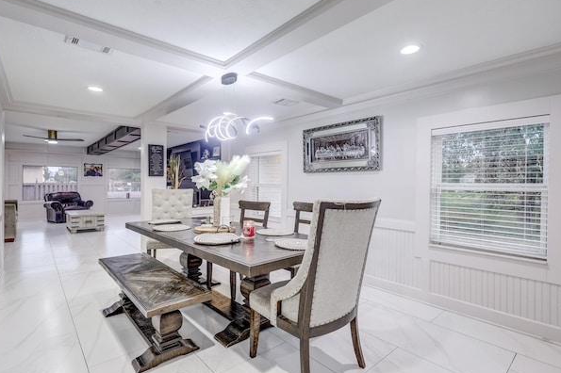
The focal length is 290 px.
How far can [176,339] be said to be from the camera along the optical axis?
2054 millimetres

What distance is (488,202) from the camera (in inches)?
108

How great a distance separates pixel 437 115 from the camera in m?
3.01

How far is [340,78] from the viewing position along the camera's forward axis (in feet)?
9.73

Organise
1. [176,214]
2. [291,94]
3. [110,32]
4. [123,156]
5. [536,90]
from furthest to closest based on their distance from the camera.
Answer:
[123,156] > [176,214] > [291,94] > [536,90] > [110,32]

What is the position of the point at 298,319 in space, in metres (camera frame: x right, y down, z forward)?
(0.10, 0.77, 1.66)

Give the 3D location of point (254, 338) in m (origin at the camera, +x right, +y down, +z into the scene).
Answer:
(-0.19, 1.08, 2.03)

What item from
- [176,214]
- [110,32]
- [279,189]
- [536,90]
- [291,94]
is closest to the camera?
[110,32]

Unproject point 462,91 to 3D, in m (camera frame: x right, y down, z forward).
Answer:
(1.79, -0.93, 2.84)

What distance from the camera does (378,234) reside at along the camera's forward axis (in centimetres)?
351

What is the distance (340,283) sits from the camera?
173 centimetres

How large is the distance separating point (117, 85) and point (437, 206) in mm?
3751

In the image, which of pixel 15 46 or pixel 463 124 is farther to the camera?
pixel 463 124

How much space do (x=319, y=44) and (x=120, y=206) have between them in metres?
11.0

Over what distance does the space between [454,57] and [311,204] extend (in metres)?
1.78

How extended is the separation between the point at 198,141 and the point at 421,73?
19.0ft

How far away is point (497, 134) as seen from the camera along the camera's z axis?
8.76 ft

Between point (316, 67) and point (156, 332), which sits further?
point (316, 67)

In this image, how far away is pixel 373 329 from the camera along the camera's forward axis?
249 cm

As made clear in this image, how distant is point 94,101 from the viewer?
152 inches

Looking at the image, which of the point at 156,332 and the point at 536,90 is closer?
the point at 156,332

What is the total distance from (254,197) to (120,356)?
11.9ft

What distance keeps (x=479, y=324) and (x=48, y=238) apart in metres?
7.72
